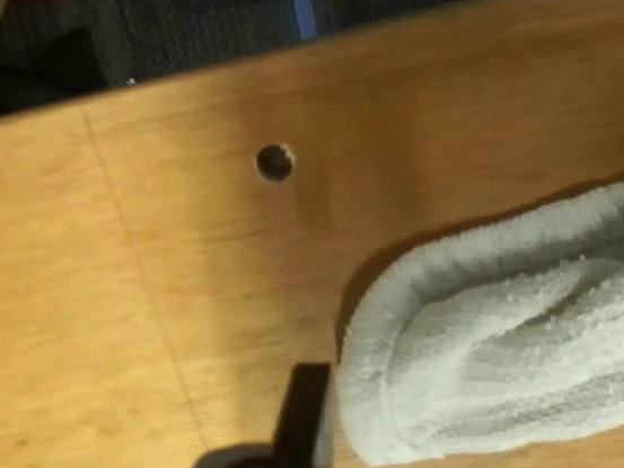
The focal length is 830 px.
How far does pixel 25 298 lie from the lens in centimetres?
22.4

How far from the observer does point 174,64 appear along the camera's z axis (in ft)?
3.620

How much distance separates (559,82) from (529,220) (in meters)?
0.035

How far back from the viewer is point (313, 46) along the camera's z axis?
7.95 inches

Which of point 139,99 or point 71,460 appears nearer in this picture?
point 139,99

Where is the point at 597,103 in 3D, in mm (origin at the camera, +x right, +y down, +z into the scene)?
(70, -32, 200)

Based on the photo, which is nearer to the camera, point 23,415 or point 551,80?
point 551,80

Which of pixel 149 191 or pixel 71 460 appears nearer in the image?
pixel 149 191

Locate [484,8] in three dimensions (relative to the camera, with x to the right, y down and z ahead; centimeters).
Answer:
(4.1, -5.3, 19.6)

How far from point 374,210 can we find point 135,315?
0.069 metres

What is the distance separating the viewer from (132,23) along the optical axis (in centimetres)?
109.3

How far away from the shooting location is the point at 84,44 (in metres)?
1.091

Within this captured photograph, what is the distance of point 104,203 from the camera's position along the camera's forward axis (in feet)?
0.706

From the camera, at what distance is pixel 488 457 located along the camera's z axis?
22.7cm

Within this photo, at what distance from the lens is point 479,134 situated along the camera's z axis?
20.4 cm

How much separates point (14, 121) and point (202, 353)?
0.243 ft

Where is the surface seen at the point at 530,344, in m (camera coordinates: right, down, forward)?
(0.054, 0.027, 0.199)

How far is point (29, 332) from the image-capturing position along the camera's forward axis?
0.741 ft

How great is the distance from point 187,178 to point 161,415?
6.7cm

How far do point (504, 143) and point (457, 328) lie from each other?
1.89 inches

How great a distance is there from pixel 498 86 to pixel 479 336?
61 mm
